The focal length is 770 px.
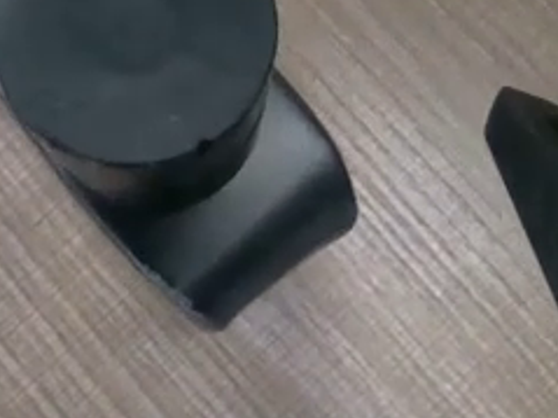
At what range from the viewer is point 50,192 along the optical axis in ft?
0.682

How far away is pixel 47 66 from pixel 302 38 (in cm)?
15.6

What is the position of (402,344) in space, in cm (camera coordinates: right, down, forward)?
(3.1, 3.5, 21.5)

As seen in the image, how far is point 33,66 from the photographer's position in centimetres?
7.4

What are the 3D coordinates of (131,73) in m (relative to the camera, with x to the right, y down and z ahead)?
(-0.015, -0.013, 0.074)

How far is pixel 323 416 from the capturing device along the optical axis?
210 millimetres

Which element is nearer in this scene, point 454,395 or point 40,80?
point 40,80

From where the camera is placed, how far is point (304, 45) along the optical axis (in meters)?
0.223

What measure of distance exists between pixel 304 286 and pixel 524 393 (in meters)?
0.062

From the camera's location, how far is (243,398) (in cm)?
20.8

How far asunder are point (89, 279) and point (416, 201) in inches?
3.62

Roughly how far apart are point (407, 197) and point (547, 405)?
0.207 ft

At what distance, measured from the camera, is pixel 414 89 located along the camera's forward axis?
0.737ft

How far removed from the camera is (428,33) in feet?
0.746

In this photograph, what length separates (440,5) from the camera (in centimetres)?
22.9

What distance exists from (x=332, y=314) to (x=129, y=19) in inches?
5.87

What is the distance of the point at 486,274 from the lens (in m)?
0.220

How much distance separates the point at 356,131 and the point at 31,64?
0.153 metres

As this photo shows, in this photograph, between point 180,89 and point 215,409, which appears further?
point 215,409

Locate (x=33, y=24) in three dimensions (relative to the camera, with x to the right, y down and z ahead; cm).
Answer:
(-2.5, -1.9, 7.5)

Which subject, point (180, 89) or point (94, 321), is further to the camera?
point (94, 321)
